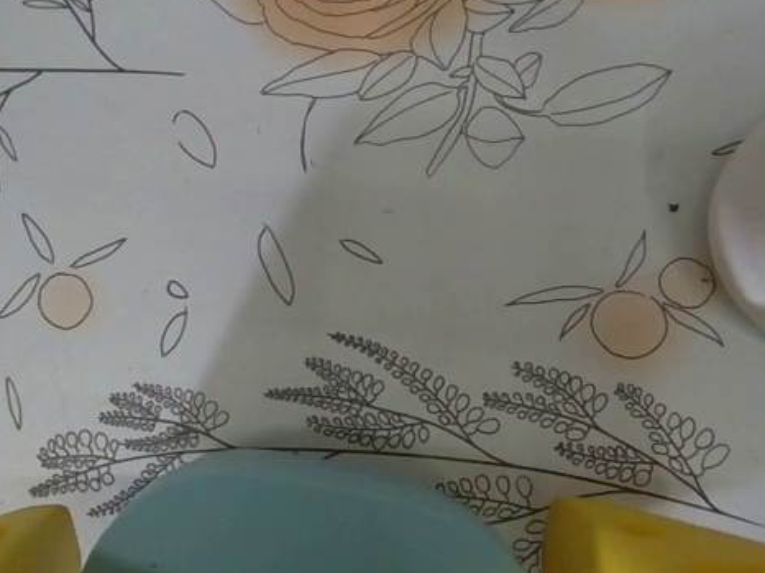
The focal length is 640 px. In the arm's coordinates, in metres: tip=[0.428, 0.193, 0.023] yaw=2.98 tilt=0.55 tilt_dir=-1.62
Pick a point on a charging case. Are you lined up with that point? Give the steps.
Charging case: at (302, 547)
Spot straight below the gripper: (311, 536)
Gap right in the image ≈ 0.001 m
Gap up in the image ≈ 0.003 m
Image right, in the arm's axes = (cos(yaw), sin(yaw)) = (cos(2.98), sin(2.98)) = (-0.987, 0.161)
Image up, in the arm's axes = (-sin(yaw), cos(yaw)) = (-0.161, -0.987)
Move = gap right × image right + gap up × image up = 0.001 × (-0.987, 0.161) + 0.003 × (-0.161, -0.987) = (-0.001, -0.003) m
New position = tip + move = (0.428, 0.193) + (-0.001, -0.003) = (0.427, 0.190) m
Distance to move = √((-0.001)² + (-0.003)²) = 0.003 m
Lined up (within 0.02 m)? 0.003 < 0.02, so yes
